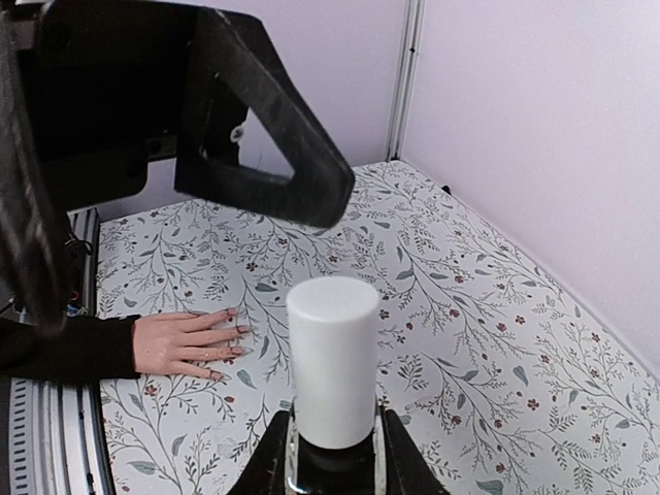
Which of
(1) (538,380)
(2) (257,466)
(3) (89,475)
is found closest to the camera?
(2) (257,466)

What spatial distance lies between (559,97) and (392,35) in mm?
412

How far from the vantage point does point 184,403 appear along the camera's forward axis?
340 millimetres

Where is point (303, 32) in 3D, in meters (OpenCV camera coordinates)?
(-0.054, -0.425, 0.614)

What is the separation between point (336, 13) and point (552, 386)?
757 mm

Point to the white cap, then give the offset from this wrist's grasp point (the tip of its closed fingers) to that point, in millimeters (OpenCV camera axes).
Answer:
(332,357), offset (-1, -35, -41)

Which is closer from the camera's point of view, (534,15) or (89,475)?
(89,475)

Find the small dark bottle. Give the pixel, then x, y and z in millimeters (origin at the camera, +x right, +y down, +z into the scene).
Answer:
(330, 479), at (0, 48, 62)

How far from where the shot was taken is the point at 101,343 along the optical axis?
34.5 centimetres

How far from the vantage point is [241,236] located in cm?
57.5

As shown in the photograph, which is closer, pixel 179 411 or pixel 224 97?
pixel 224 97

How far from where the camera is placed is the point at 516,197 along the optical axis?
60.4 cm

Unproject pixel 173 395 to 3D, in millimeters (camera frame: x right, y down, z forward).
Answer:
(-178, 170, 346)

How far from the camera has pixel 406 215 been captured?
65.8cm

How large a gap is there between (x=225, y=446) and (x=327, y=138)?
0.346m

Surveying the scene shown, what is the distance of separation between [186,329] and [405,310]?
290 mm

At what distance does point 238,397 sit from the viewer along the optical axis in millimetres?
356

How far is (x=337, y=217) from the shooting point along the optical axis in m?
0.077

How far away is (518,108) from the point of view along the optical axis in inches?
21.47
